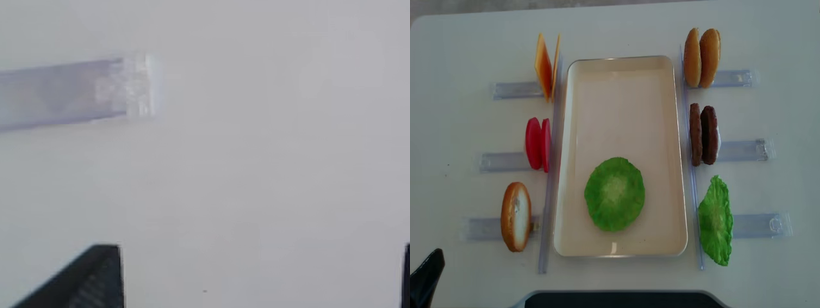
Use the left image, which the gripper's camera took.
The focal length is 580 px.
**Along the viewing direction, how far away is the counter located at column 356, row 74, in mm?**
325 mm

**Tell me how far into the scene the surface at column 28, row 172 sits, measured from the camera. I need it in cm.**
33.0 cm

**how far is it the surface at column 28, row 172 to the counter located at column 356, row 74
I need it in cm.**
19.0 cm

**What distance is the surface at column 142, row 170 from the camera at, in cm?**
32.6 cm

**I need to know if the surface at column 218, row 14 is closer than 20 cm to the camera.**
no

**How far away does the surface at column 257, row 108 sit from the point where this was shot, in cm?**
32.7 cm

